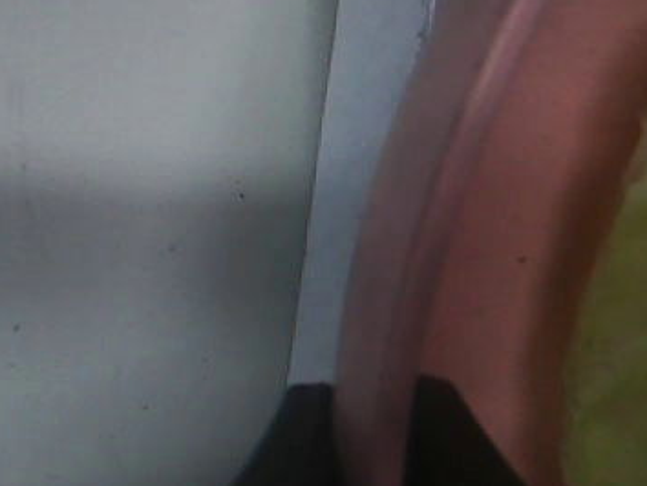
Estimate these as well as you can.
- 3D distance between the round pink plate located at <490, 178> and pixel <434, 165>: 1.2 in
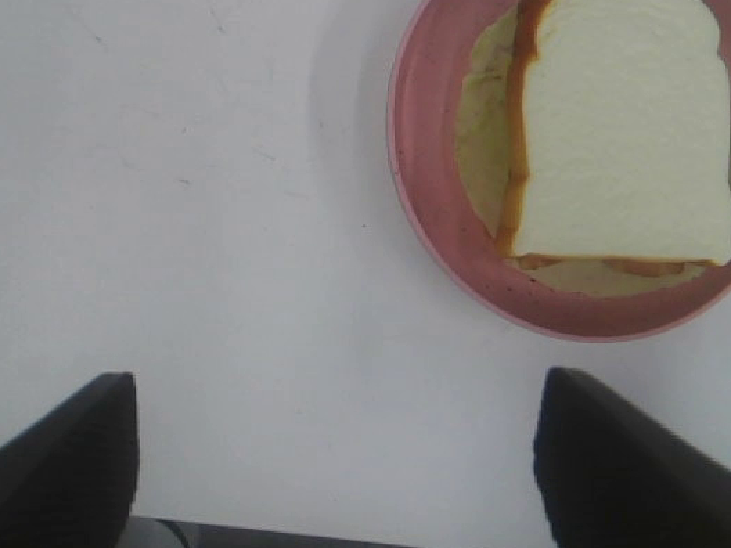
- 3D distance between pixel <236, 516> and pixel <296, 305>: 4.2 in
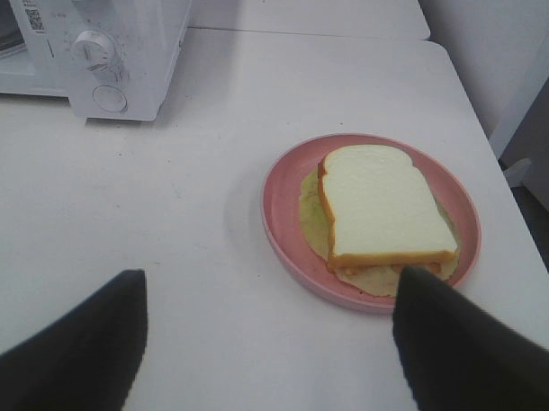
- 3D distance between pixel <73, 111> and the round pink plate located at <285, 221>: 10.9 in
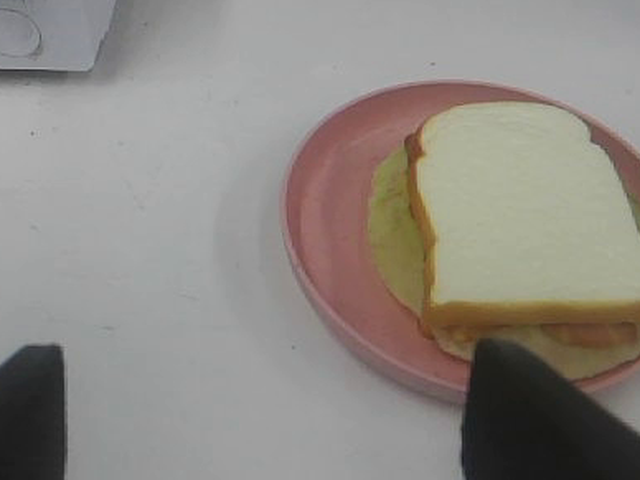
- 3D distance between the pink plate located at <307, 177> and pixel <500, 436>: 14.1 in
